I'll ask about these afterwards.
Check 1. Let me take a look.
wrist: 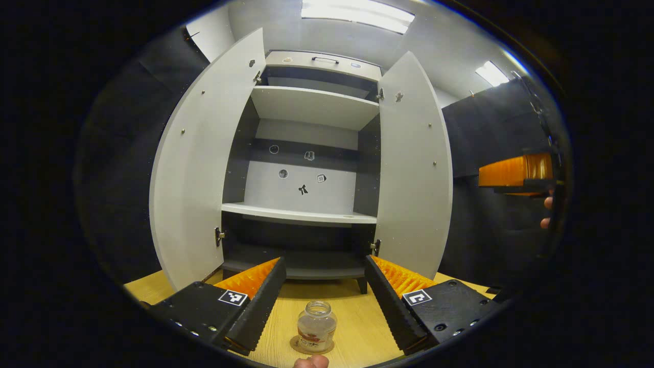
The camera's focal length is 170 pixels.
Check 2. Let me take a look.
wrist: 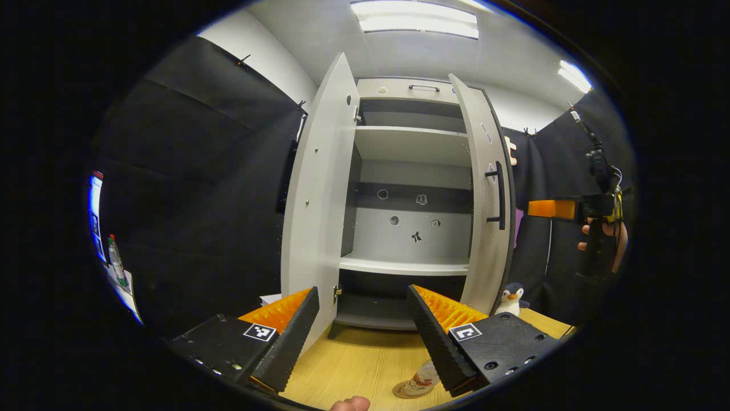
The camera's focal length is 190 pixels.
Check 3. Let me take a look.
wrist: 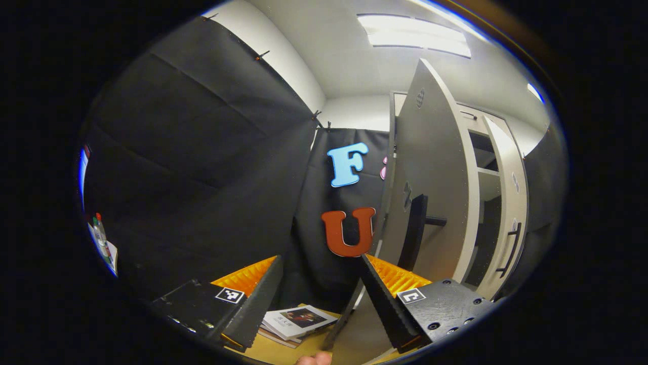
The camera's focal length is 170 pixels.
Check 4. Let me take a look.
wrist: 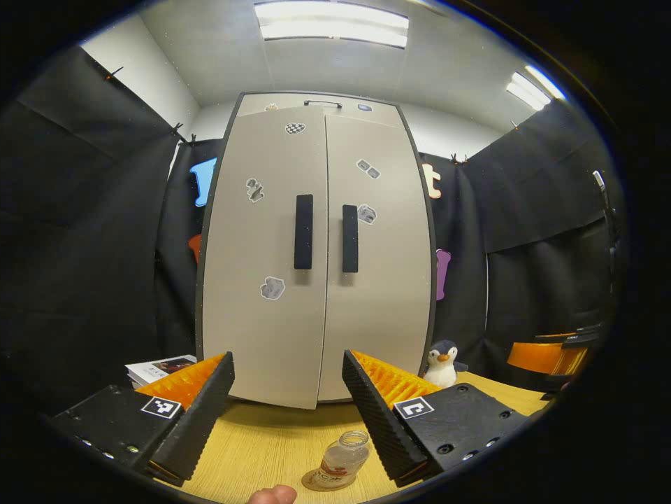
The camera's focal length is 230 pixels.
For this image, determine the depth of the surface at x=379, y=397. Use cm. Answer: 8.3 cm
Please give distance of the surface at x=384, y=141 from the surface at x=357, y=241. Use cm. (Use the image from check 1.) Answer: 42.7 cm
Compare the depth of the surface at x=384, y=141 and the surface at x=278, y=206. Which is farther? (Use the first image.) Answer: the surface at x=278, y=206
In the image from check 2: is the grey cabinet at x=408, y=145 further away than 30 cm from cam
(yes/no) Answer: yes
